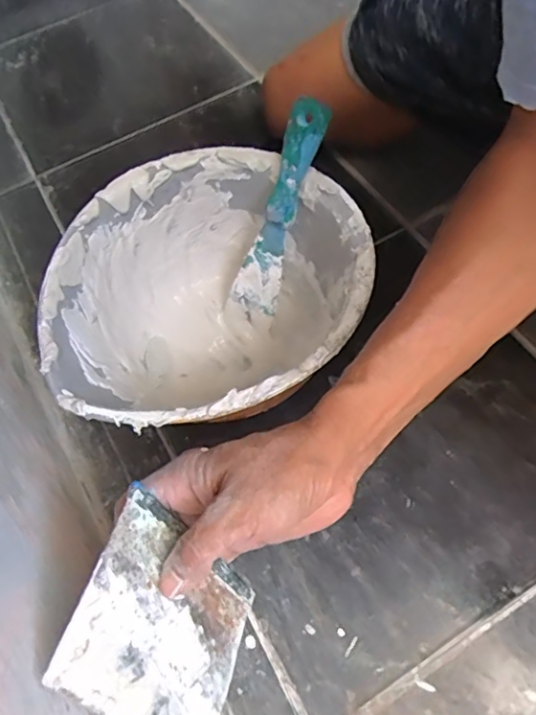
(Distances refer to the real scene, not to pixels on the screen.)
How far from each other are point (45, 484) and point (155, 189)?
9.39 inches

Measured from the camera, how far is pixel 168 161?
1.423 feet

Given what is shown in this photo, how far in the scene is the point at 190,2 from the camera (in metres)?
0.743

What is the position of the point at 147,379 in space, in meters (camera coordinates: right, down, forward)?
(-0.098, 0.016, 0.448)

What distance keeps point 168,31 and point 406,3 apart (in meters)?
0.445

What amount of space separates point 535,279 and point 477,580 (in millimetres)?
214

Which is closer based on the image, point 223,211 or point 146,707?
point 146,707

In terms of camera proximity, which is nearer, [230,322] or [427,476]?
[427,476]

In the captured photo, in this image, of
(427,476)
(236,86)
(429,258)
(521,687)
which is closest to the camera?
(429,258)

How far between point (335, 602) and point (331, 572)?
0.019 metres

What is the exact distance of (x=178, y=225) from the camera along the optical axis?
47.4cm

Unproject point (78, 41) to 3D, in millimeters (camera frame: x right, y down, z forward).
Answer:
(-271, -452, 742)

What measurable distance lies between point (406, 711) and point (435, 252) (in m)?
0.285

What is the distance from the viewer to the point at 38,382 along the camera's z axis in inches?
19.39

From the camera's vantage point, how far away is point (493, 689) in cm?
36.6

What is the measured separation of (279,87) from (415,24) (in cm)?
13.5

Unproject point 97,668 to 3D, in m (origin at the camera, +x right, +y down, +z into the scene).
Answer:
(-0.074, 0.133, 0.248)

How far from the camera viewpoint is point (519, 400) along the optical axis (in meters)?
0.456

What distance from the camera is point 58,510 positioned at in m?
0.373

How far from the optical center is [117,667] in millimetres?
257

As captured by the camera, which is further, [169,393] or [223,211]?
[223,211]

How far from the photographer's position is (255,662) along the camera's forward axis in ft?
1.252

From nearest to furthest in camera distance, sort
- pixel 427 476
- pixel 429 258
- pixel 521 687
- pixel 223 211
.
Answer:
pixel 429 258, pixel 521 687, pixel 427 476, pixel 223 211
